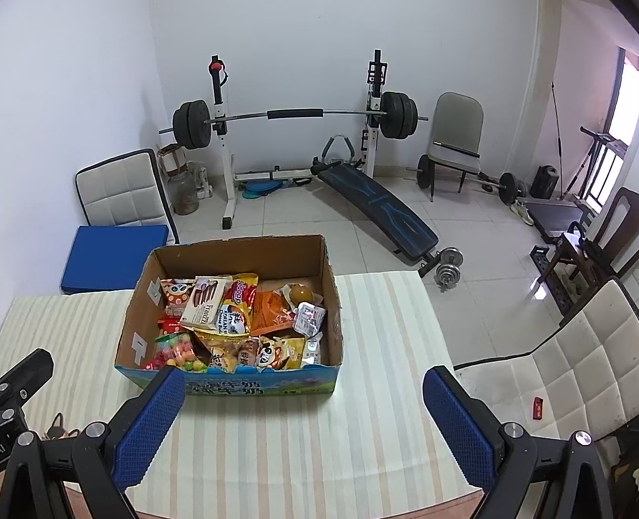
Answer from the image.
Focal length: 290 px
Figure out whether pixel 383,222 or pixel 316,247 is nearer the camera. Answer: pixel 316,247
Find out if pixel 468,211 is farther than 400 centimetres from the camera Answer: no
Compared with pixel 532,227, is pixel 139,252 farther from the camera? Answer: no
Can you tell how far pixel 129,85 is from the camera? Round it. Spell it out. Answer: one hundred seventeen centimetres
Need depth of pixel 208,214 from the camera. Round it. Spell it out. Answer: one hundred ninety-five centimetres
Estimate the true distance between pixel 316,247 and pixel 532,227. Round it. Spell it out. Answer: two hundred forty centimetres
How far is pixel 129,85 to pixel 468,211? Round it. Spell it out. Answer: two hundred fifty centimetres
